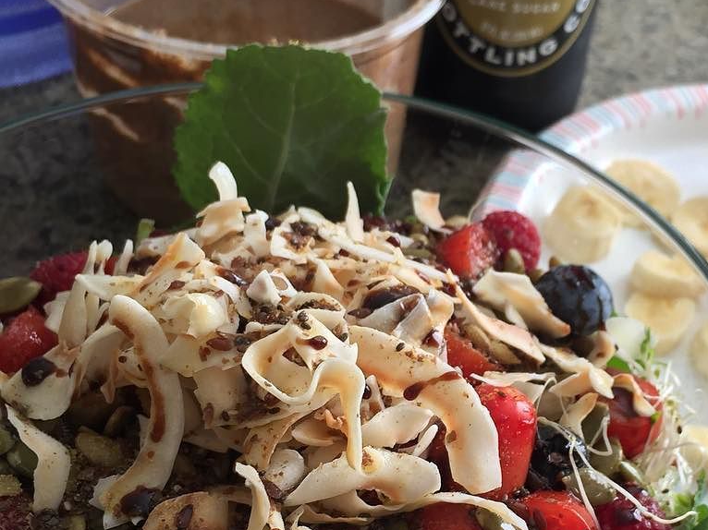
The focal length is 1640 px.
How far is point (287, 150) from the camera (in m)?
0.39
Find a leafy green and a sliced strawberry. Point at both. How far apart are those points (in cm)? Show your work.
Leafy green: at (286, 130), depth ≈ 38.7 cm
Sliced strawberry: at (510, 433), depth ≈ 32.1 cm
Offset in the image plane ≈ 8.6 cm
Depth offset = 38.7 − 32.1 = 6.6 cm
Distance = √(offset in the image plane² + depth offset²) = √(8.6² + 6.6²) = 10.8 cm
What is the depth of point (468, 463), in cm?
31.1
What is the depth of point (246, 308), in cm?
31.6
